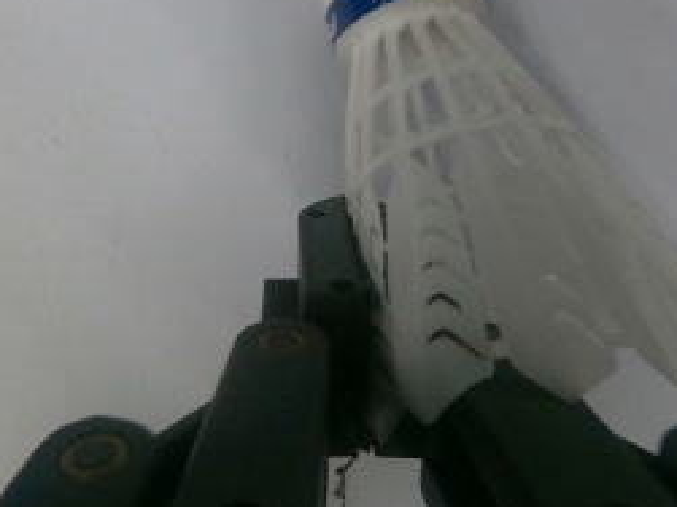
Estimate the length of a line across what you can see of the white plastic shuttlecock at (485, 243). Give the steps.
Real size ≈ 5.6 cm
Edge pixels: (327, 15), (587, 390)
Size in the image = √((587 − 327)² + (390 − 15)²) = 456 px
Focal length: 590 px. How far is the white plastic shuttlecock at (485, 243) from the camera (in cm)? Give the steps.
Depth = focal length × real size ÷ size in the image = 590 × 5.6 ÷ 456 = 7.2 cm
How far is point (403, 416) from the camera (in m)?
0.073
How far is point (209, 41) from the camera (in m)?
0.121
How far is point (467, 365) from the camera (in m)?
0.069
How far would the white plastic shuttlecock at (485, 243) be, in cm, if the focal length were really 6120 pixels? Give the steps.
Depth = focal length × real size ÷ size in the image = 6120 × 5.6 ÷ 456 = 75.2 cm
